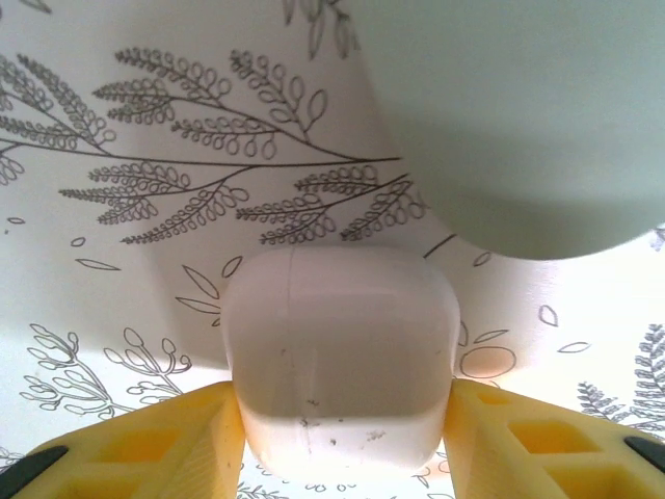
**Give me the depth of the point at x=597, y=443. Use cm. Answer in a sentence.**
The point at x=597, y=443 appears at a camera distance of 5.9cm.

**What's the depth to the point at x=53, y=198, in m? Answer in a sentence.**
Along the camera's viewing axis, the point at x=53, y=198 is 0.080m out.

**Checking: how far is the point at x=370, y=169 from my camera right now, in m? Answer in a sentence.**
The camera is separated from the point at x=370, y=169 by 0.073m.

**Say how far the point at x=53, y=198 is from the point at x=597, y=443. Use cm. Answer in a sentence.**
From the point at x=53, y=198 to the point at x=597, y=443 it is 10.4cm.

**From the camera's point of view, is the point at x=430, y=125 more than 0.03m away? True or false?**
true

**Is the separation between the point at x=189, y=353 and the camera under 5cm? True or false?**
false

